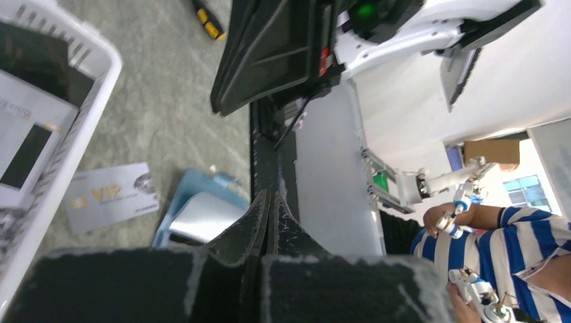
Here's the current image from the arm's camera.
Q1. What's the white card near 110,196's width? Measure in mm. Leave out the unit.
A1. 54

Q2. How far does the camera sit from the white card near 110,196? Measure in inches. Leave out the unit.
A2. 11.0

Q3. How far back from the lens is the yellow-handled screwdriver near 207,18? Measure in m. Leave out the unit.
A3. 0.447

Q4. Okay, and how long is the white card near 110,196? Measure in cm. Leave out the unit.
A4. 8.2

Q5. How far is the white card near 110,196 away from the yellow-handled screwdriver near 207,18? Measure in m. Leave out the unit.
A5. 0.310

